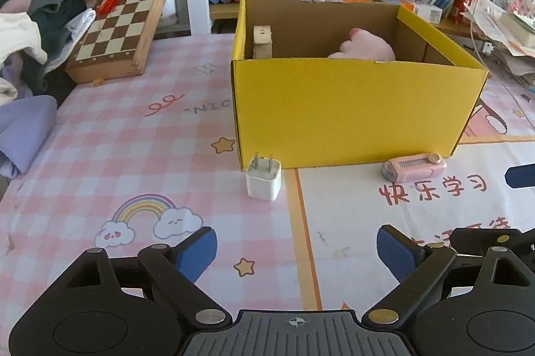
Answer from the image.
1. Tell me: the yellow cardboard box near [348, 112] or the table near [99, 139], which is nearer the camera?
yellow cardboard box
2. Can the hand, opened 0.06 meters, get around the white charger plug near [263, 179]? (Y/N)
Y.
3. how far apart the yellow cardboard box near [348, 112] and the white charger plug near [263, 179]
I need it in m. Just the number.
0.091
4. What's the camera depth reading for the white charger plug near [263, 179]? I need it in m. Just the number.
0.241
